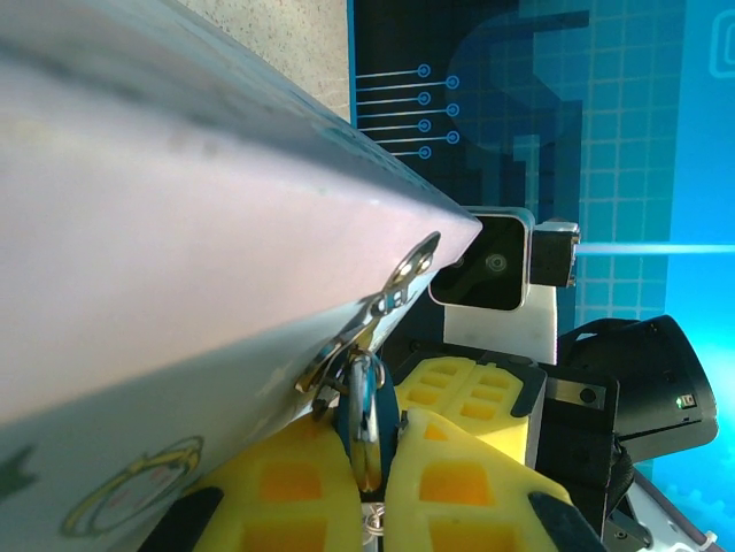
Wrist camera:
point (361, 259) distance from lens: 63 millimeters
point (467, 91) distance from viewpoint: 607 millimeters
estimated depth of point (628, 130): 566 millimeters
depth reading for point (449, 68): 608 millimeters
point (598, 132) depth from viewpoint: 575 millimeters
